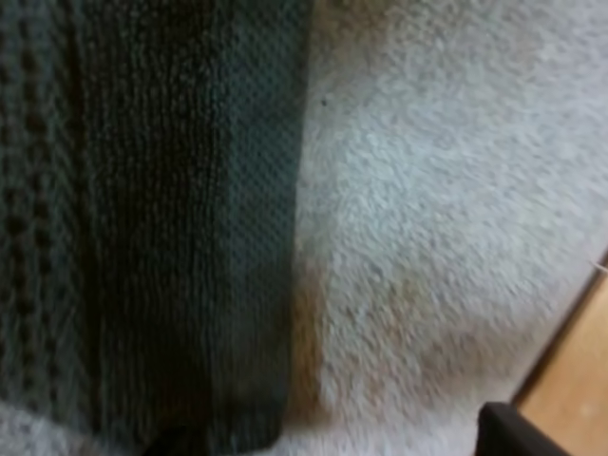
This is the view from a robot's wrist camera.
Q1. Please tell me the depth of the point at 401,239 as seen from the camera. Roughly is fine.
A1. 14cm

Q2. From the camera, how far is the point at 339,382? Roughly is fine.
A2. 15cm

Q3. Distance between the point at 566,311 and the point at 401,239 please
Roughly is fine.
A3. 5cm

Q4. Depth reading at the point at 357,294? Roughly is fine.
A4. 14cm

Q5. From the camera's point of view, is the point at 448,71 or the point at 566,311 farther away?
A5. the point at 566,311

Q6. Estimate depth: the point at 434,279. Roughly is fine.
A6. 15cm

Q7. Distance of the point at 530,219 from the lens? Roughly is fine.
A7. 14cm

